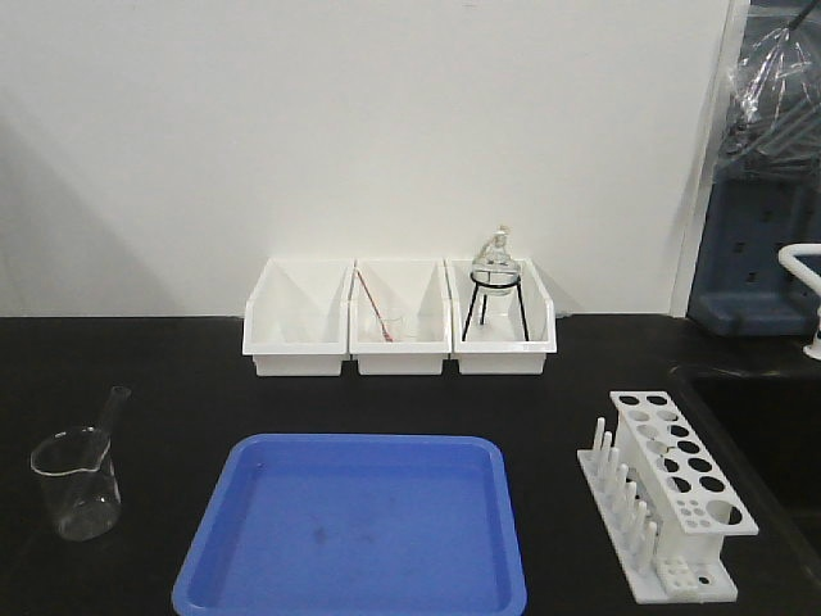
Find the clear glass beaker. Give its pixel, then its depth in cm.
(82, 494), 71.0 cm
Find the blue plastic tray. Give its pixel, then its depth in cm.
(282, 511), 72.7 cm
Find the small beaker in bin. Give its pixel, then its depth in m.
(385, 326), 1.074 m
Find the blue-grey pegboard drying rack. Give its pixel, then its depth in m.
(765, 196), 1.059 m
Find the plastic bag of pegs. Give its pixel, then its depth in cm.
(774, 132), 96.1 cm
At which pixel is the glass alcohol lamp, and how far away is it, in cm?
(495, 272), 101.6 cm
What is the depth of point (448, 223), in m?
1.099
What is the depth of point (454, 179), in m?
1.069
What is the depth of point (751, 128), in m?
0.961
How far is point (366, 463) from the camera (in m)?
0.792
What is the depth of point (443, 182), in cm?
107.1
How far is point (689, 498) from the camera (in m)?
0.617
